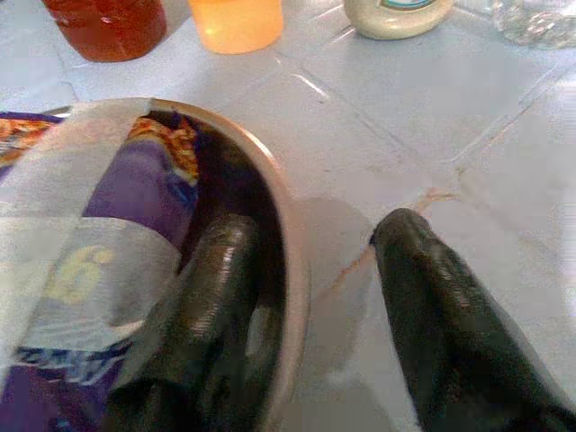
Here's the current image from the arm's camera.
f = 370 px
Query: Answer this for the image: the spot at pixel column 102, row 234 closer to the camera than the spot at pixel column 229, row 315?
[A] No [B] Yes
Result: A
Query: What's the camera's distance to the spot at pixel column 355, row 49?
[A] 0.489 m [B] 0.310 m [C] 0.196 m [D] 0.124 m
Result: C
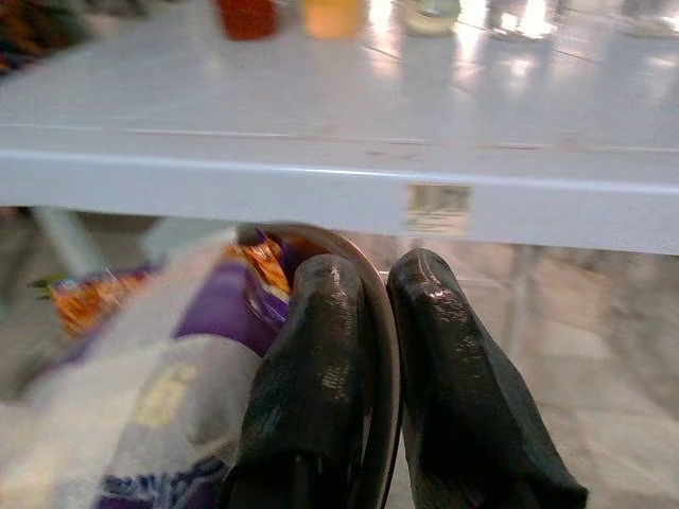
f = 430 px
Query: Answer this for the image: the spot at pixel column 594, row 350 closer to the camera than the spot at pixel column 249, row 419?
[A] Yes [B] No
Result: B
Query: What's the camera's distance to the spot at pixel column 651, row 328?
[A] 0.667 m [B] 0.459 m [C] 1.414 m [D] 0.971 m
Result: D
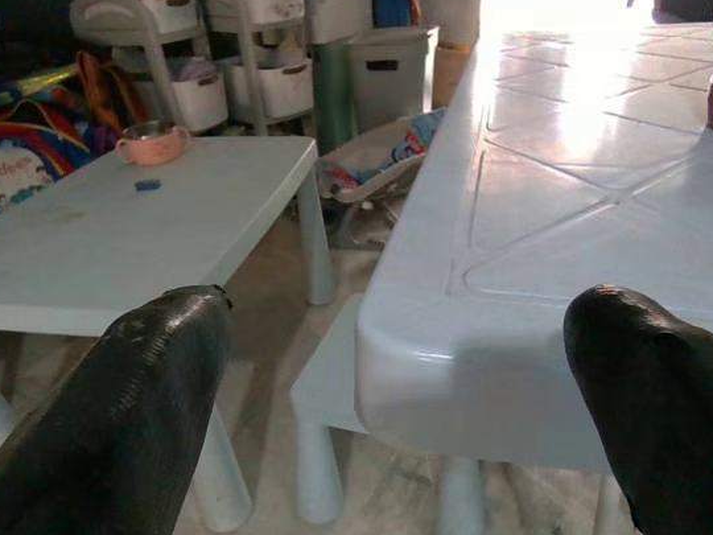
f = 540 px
Query: Answer this for the image: the spot at pixel column 586, row 45 closer to the camera than the spot at pixel column 617, row 233?
[A] No [B] Yes
Result: A
Query: What's the camera's distance to the spot at pixel column 260, row 0?
[A] 1.451 m [B] 2.822 m
Result: A
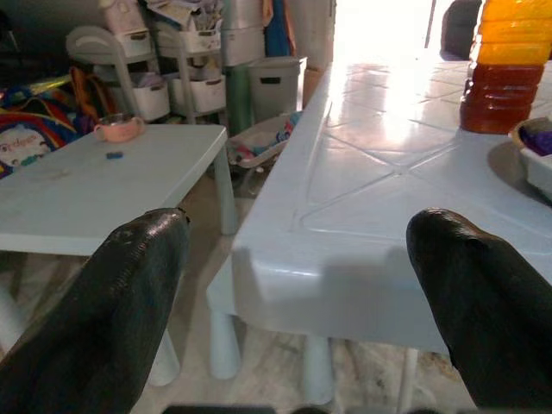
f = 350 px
Query: Answer this for the image: the spot at pixel column 377, row 206 closer to the camera than the spot at pixel column 486, row 366?
[A] Yes [B] No
Result: B
Query: What's the camera's distance to the spot at pixel column 174, row 154?
[A] 0.939 m [B] 2.660 m [C] 0.558 m [D] 1.580 m
Result: A
